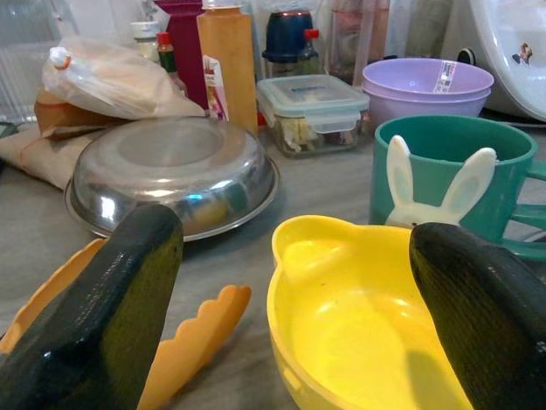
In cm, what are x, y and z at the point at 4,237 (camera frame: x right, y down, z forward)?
(-21.2, 2.6, 28.2)

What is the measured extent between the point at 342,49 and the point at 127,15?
1.052ft

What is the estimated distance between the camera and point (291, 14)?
516 mm

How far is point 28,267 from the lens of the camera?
250 millimetres

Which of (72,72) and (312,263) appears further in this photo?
(72,72)

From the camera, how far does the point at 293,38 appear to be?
523mm

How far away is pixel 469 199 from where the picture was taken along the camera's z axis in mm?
166

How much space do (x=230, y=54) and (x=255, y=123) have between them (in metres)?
0.075

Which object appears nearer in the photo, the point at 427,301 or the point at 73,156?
the point at 427,301

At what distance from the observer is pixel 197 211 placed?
238 mm

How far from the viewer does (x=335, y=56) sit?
476 mm

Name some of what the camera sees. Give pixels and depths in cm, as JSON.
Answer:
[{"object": "yellow bowl", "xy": [361, 339], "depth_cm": 17.5}]

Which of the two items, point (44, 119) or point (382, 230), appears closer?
point (382, 230)

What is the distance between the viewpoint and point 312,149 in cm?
38.7

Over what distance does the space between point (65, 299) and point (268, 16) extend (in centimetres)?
55.6

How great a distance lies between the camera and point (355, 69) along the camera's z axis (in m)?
0.475

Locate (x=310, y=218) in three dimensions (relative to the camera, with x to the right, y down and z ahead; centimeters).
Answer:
(2.0, 0.8, 19.2)

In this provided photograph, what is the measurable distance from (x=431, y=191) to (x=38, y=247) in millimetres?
274
